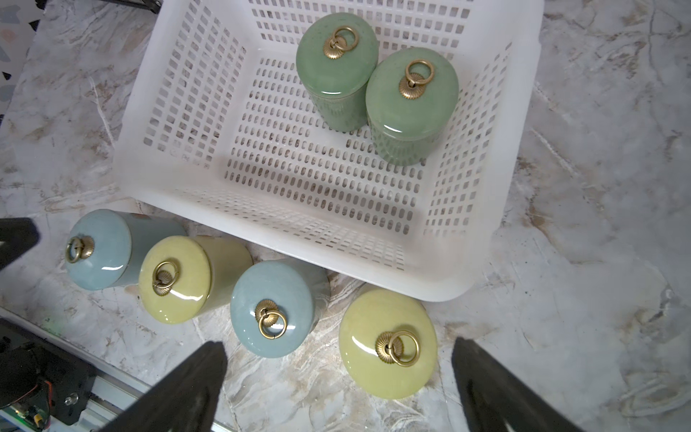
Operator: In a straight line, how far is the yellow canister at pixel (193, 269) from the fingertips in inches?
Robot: 7.6 in.
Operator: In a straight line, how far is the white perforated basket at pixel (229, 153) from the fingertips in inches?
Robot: 12.2 in.
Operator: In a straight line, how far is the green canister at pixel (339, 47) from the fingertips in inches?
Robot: 8.8 in.
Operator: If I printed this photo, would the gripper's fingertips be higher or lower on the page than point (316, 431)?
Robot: Higher.
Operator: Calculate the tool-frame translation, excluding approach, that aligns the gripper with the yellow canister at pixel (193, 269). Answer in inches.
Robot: 5.5 in left, then 2.2 in down.
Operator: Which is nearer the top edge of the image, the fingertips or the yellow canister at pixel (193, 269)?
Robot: The yellow canister at pixel (193, 269).
